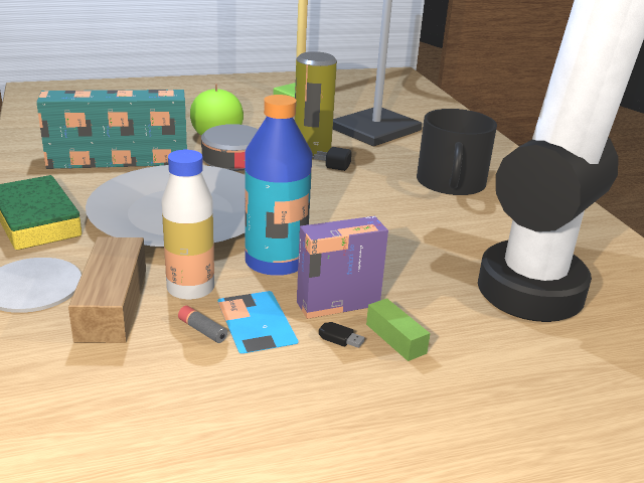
measured depth of the box at x=340, y=266 ... 0.66 m.
spatial distance the spot at pixel x=398, y=342 to the spot at pixel x=350, y=51 ... 0.85 m.
dist the bottle at x=187, y=227 to the box at x=340, y=266 ... 0.14 m.
farther item, the bottle at x=187, y=227 vs the mug at x=456, y=152 ... The mug.
deeper of the spot at pixel x=572, y=309 and the spot at pixel x=350, y=51 ... The spot at pixel x=350, y=51.
